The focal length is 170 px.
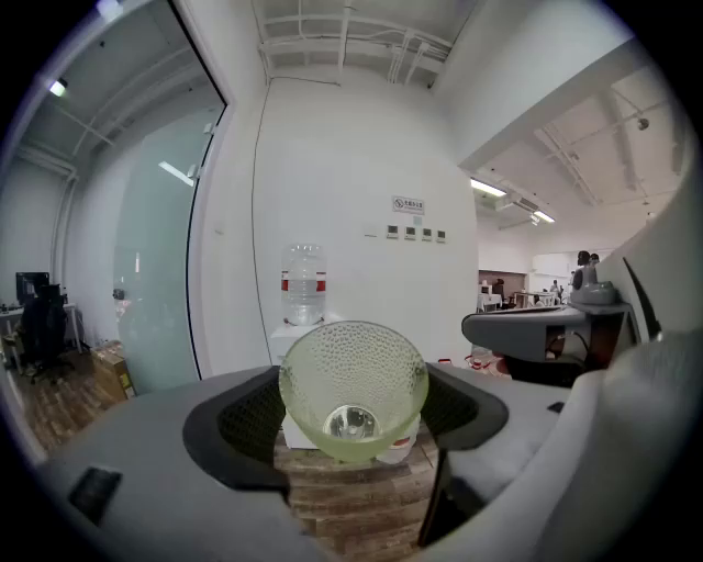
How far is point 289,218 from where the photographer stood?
103.3cm

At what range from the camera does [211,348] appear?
80.7 centimetres

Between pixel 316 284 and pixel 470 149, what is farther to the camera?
pixel 470 149

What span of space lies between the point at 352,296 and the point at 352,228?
0.46 m

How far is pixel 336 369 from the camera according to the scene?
105 mm

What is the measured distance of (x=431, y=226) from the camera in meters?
1.19

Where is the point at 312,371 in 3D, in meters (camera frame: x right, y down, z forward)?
(-0.026, 0.059, 0.099)

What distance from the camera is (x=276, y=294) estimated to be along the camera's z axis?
1.03 metres

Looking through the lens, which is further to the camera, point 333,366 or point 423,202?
point 423,202

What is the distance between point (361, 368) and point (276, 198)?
1230mm

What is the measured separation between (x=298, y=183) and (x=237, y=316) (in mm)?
1012

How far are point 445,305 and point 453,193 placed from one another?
97.0cm

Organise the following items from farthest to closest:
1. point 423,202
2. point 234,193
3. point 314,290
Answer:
1. point 423,202
2. point 234,193
3. point 314,290

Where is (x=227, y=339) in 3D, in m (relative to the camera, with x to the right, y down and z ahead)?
(-0.874, 0.411, 0.968)

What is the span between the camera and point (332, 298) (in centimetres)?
109.0

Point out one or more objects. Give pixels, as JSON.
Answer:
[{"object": "cup", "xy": [352, 379]}]

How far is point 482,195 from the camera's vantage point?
3.30 metres

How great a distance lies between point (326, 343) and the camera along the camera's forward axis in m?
0.10
